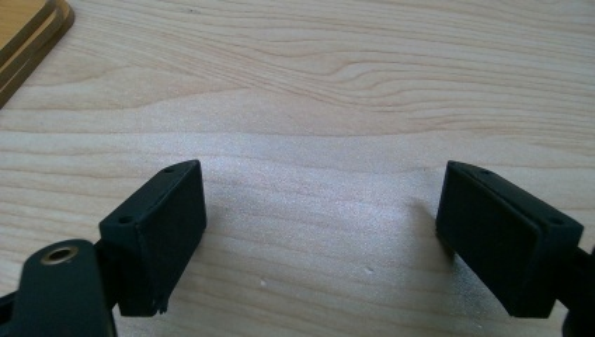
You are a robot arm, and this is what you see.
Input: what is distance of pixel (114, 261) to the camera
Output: 6.2 centimeters
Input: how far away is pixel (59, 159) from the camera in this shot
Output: 11.3 centimeters
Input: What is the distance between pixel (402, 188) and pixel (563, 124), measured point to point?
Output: 7.8 centimeters
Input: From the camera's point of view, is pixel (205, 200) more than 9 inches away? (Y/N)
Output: N
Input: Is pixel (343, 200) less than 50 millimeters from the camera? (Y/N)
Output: N
